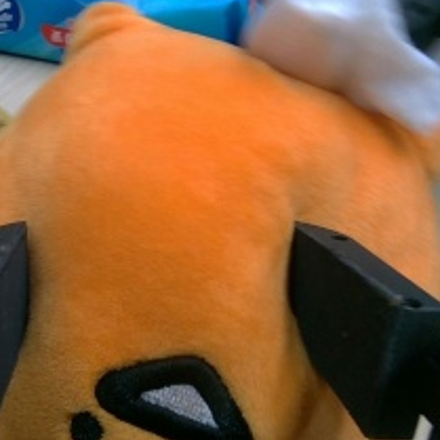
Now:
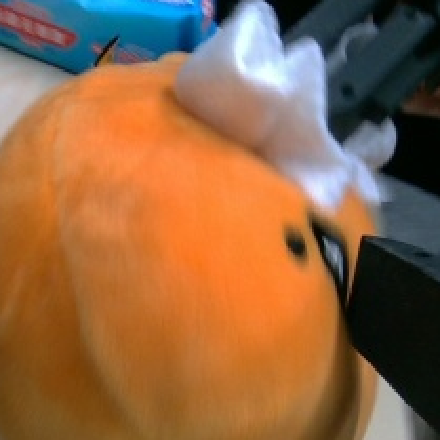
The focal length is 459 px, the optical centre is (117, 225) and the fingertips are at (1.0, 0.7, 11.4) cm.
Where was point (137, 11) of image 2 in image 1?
[184, 7]
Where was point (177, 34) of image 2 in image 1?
[226, 22]
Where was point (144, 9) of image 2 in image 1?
[190, 4]
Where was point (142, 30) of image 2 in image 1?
[191, 24]
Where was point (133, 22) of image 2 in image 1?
[182, 18]
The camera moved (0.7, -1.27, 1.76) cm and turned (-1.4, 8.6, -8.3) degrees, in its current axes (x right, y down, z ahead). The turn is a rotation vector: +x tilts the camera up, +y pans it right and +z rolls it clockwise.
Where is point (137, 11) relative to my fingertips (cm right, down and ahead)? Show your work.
Same point in image 1: (184, 7)
Lens distortion: small
Corrected for the turn = (184, 7) rotated by (1.4, -8.6, 8.3) degrees = (147, 4)
Disparity in x = 147 − 137 = 10 px
Pixels from centre = 147 − 117 = 30 px
Depth = (focal length × move right − pixels from centre × move ahead) ÷ disparity = (459 × 0.7 − 30 × 1.76) ÷ 10 = (321.3 − 52.8) ÷ 10 = 268.5 ÷ 10 = 26.9 cm
Right of the camera = (x − centre x) × depth ÷ focal length = (137 − 117) × 26.9 ÷ 459 = 1.2 cm
Down from the camera = (y − centre y) × depth ÷ focal length = (11 − 225) × 26.9 ÷ 459 = -12.5 cm
From the fingertips = (right, down, depth) − fingertips = (1.2, -12.5, 26.9) − (1.0, 0.7, 11.4) = (0.2, -13.2, 15.5) cm
Would closing now pinch that exact spot? no
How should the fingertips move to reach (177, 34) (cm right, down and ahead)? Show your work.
Same point in image 1: (226, 22)
Lens distortion: small
Corrected for the turn = (226, 22) rotated by (1.4, -8.6, 8.3) degrees = (184, 27)
Disparity in x = 184 − 177 = 7 px, too small to triangulate
Depth ≈ 26.6 cm
Right of the camera = (x − centre x) × depth ÷ focal length = (177 − 117) × 26.6 ÷ 459 = 3.5 cm
Down from the camera = (y − centre y) × depth ÷ focal length = (34 − 225) × 26.6 ÷ 459 = -11.1 cm
From the fingertips = (right, down, depth) − fingertips = (3.5, -11.1, 26.6) − (1.0, 0.7, 11.4) = (2.5, -11.8, 15.2) cm
Would closing now pinch that exact spot? no
